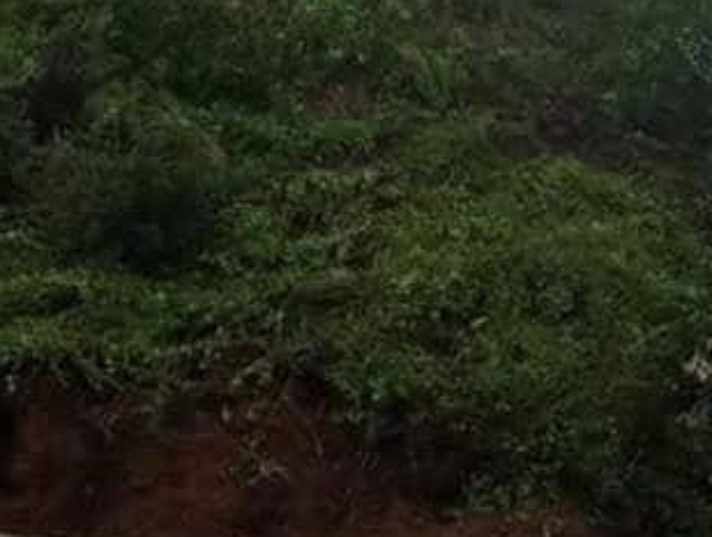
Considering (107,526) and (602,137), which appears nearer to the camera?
(107,526)

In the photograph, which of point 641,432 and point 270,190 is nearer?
point 641,432

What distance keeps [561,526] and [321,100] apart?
1356cm

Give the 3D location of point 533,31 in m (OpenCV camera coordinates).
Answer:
(3.64, -4.88, 36.91)

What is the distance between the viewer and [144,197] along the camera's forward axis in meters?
26.9

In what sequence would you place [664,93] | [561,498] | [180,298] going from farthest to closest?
[664,93] > [180,298] > [561,498]

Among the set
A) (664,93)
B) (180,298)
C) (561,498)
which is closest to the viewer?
(561,498)

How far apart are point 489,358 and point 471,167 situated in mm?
6896

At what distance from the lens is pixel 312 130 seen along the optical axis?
101 ft

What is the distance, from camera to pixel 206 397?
23.8 metres

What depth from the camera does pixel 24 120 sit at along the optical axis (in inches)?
1237

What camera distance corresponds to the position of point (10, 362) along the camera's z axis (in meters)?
24.1

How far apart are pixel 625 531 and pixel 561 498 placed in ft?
3.26

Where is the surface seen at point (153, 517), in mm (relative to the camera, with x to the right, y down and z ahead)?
(-2451, 3025, 22653)

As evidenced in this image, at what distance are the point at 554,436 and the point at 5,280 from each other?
923 cm

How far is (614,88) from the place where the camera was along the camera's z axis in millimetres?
33392

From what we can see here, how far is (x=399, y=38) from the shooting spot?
110 ft

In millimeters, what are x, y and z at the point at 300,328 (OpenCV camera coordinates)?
(-726, 792, 24346)

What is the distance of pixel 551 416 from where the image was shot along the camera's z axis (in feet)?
71.9

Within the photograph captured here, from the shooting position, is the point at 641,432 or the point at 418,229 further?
the point at 418,229

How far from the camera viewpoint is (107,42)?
108 feet

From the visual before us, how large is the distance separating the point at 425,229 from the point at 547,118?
24.3 ft

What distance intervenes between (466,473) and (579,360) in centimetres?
199
